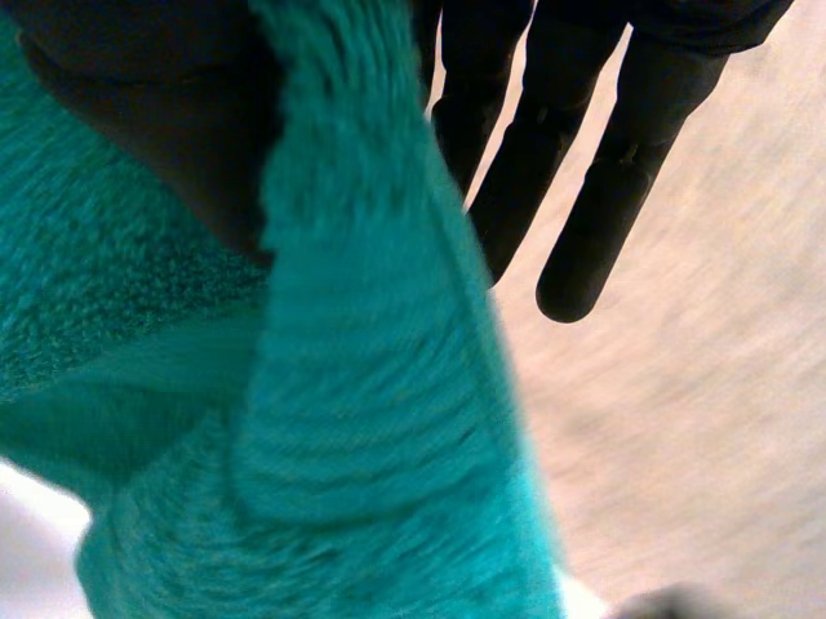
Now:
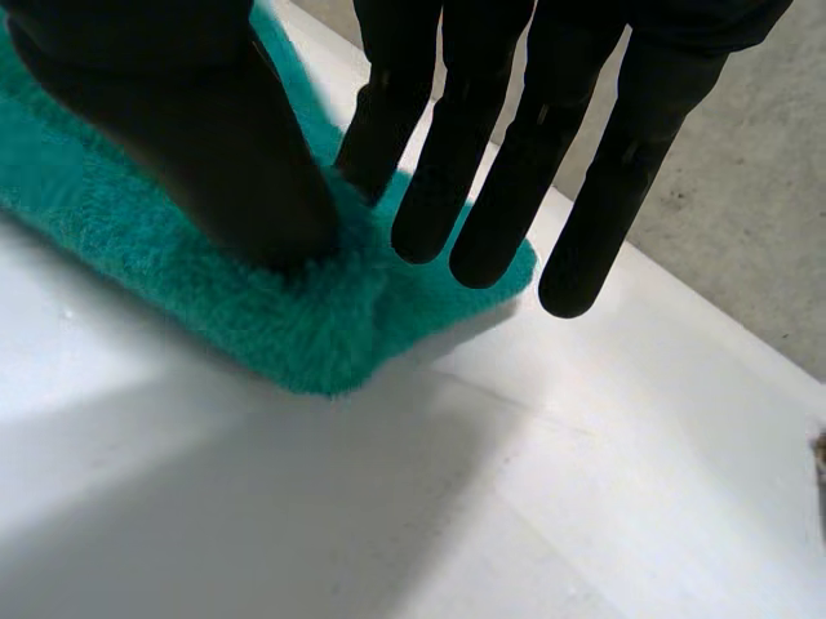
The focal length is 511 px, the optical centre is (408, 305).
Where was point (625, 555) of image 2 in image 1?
out of view
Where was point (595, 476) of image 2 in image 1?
out of view
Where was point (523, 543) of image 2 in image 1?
out of view
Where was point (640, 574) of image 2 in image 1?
out of view
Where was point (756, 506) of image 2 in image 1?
out of view
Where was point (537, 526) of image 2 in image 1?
out of view
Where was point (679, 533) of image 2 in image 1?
out of view
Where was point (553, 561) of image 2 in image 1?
out of view
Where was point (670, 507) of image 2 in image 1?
out of view
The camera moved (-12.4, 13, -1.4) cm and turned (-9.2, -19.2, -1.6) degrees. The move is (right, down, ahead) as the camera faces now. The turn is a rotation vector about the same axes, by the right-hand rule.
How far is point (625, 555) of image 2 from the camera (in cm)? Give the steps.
Match in image 1: out of view, so can't triangulate
Depth ≈ 16.7 cm
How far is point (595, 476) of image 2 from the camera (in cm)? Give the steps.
Match in image 1: out of view, so can't triangulate
Depth ≈ 19.3 cm
